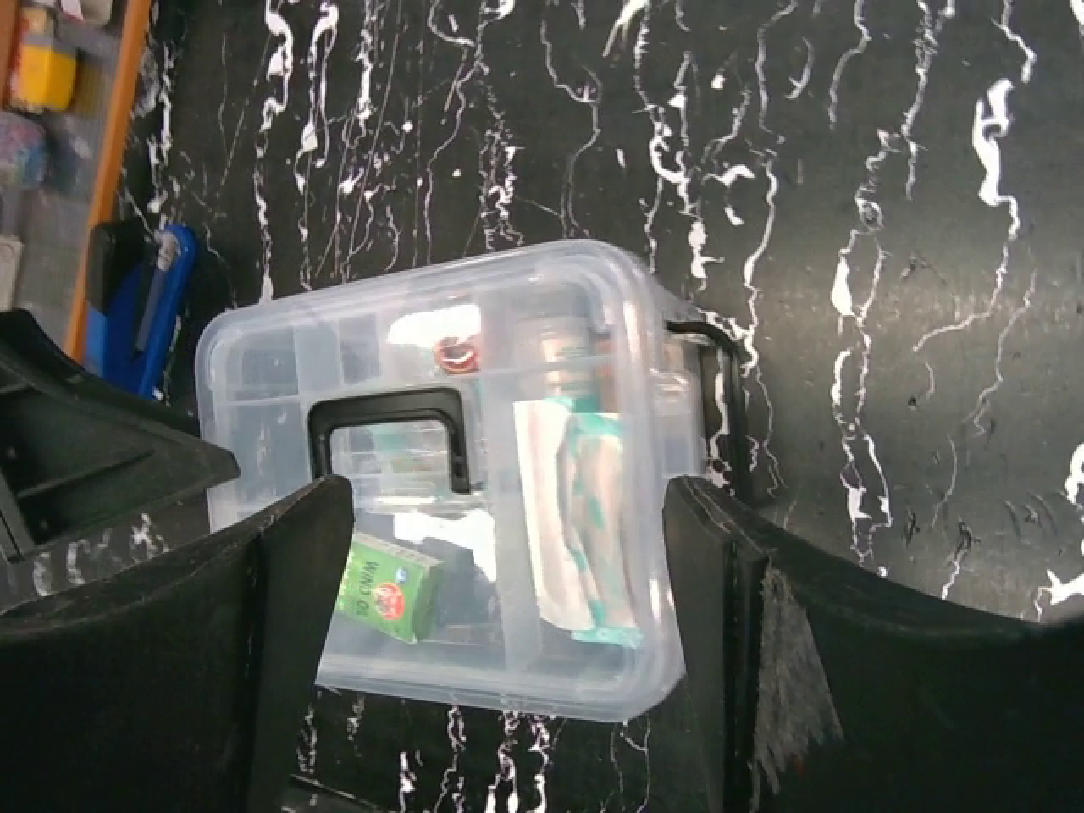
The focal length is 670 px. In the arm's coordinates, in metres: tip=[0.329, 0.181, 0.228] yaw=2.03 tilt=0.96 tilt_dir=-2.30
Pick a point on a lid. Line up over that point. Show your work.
Lid: pixel (502, 402)
Going straight down, the gripper lands at: (630, 458)
Offset right in the picture ≈ -0.047 m
Offset up in the picture ≈ 0.019 m
Picture right, in the arm's axes = (cos(yaw), sin(yaw)) = (cos(2.03), sin(2.03)) = (-0.443, 0.896)
Picture up, in the arm's axes = (-sin(yaw), cos(yaw)) = (-0.896, -0.443)
Move = offset right × picture right + offset up × picture up = -0.047 × (-0.443, 0.896) + 0.019 × (-0.896, -0.443) = (0.004, -0.051) m
Target = tip + move = (0.329, 0.181) + (0.004, -0.051) = (0.333, 0.130) m
Distance to move = √(0.004² + (-0.051)²) = 0.051 m
Lined up already (within 0.02 m)? 0.051 ≥ 0.02, so no
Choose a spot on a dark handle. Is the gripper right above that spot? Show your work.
Dark handle: pixel (434, 402)
Going straight down, the gripper lands at: (630, 458)
Offset right in the picture ≈ -0.074 m
Offset up in the picture ≈ 0.019 m
Picture right, in the arm's axes = (cos(yaw), sin(yaw)) = (cos(2.03), sin(2.03)) = (-0.443, 0.896)
Picture up, in the arm's axes = (-sin(yaw), cos(yaw)) = (-0.896, -0.443)
Move = offset right × picture right + offset up × picture up = -0.074 × (-0.443, 0.896) + 0.019 × (-0.896, -0.443) = (0.016, -0.075) m
Target = tip + move = (0.329, 0.181) + (0.016, -0.075) = (0.345, 0.106) m
Distance to move = √(0.016² + (-0.075)²) = 0.077 m
Lined up (within 0.02 m)? 0.077 ≥ 0.02, so no
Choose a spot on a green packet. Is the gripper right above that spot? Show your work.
Green packet: pixel (390, 585)
Going straight down, the gripper lands at: (630, 458)
Offset right in the picture ≈ -0.103 m
Offset up in the picture ≈ -0.056 m
Picture right, in the arm's axes = (cos(yaw), sin(yaw)) = (cos(2.03), sin(2.03)) = (-0.443, 0.896)
Picture up, in the arm's axes = (-sin(yaw), cos(yaw)) = (-0.896, -0.443)
Move = offset right × picture right + offset up × picture up = -0.103 × (-0.443, 0.896) + (-0.056) × (-0.896, -0.443) = (0.096, -0.067) m
Target = tip + move = (0.329, 0.181) + (0.096, -0.067) = (0.425, 0.114) m
Distance to move = √(0.096² + (-0.067)²) = 0.117 m
Lined up (within 0.02 m)? 0.117 ≥ 0.02, so no
